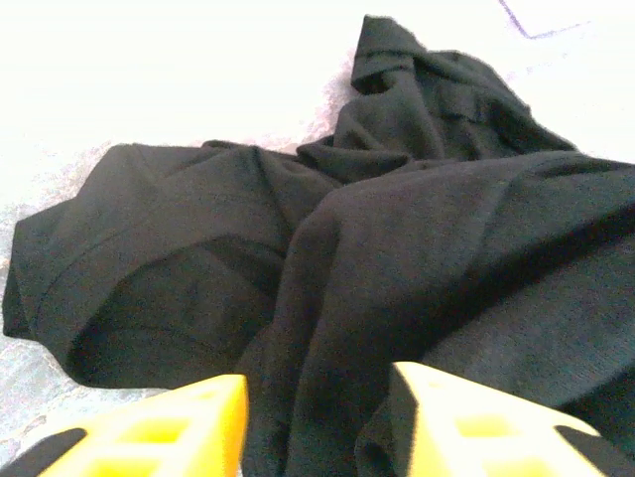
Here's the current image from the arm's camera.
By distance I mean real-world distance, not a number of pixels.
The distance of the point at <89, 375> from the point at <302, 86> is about 24.0 cm.
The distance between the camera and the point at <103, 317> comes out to 18.2 cm.
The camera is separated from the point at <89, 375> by 17.5 cm.
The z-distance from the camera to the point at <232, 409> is 7.8 cm.
